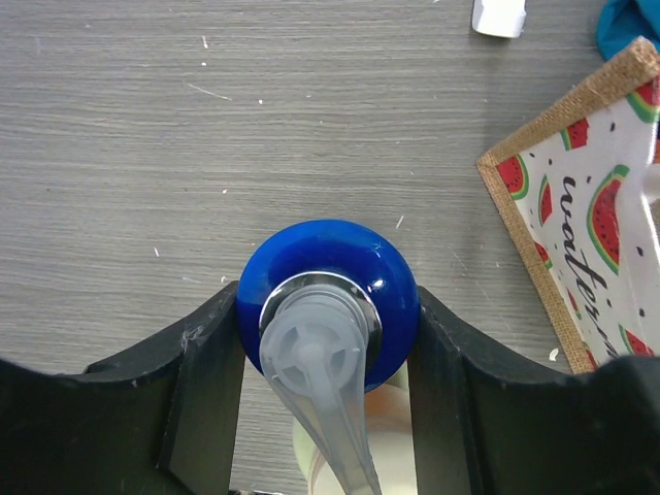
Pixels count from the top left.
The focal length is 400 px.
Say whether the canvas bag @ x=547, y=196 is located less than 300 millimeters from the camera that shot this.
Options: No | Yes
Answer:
Yes
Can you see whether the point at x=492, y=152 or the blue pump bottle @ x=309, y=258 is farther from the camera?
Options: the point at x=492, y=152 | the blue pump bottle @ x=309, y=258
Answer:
the point at x=492, y=152
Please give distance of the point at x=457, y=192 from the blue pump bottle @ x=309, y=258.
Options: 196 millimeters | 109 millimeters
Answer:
196 millimeters
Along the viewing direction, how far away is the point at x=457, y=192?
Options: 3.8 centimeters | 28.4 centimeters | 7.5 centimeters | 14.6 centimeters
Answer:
28.4 centimeters
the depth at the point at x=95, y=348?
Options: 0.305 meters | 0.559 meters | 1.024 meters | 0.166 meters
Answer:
0.305 meters
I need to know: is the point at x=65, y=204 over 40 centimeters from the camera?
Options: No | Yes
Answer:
No
